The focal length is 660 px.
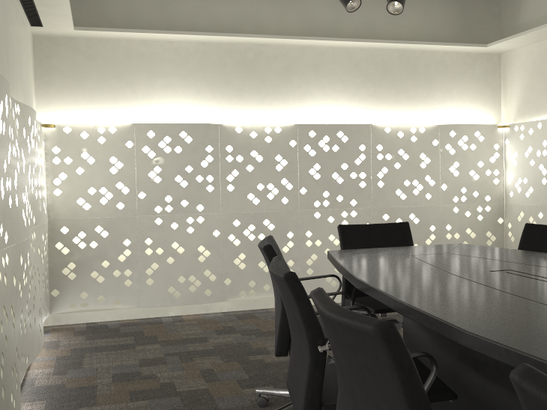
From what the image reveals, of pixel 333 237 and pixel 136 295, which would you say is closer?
pixel 136 295

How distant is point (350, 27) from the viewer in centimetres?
521

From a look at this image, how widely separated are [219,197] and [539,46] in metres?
2.73

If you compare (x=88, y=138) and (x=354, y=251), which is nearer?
(x=354, y=251)

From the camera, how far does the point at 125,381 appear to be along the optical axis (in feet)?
11.1

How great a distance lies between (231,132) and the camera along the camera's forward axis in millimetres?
4872

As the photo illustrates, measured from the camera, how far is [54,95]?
15.4ft

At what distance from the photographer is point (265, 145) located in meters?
4.94

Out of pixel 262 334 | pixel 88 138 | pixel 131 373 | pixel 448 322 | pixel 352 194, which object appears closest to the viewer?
pixel 448 322

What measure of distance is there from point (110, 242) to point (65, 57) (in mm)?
1331

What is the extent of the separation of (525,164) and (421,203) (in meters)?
0.87

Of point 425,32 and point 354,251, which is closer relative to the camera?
point 354,251

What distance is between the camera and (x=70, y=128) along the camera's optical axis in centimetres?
472

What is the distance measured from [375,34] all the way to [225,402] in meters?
3.35

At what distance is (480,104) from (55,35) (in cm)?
338

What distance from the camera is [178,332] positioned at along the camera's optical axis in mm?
4420

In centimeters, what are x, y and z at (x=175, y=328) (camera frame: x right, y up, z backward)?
(-66, -84, -453)

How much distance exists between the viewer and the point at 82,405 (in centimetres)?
305

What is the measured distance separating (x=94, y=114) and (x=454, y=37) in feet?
9.68

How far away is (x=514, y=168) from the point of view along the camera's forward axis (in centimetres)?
531

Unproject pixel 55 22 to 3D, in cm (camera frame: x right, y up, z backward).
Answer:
(-138, 116, -424)

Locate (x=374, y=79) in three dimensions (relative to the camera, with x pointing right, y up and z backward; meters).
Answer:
(0.81, 1.00, -5.28)

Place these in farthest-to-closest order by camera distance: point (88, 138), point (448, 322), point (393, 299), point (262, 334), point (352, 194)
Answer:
point (352, 194) > point (88, 138) > point (262, 334) > point (393, 299) > point (448, 322)
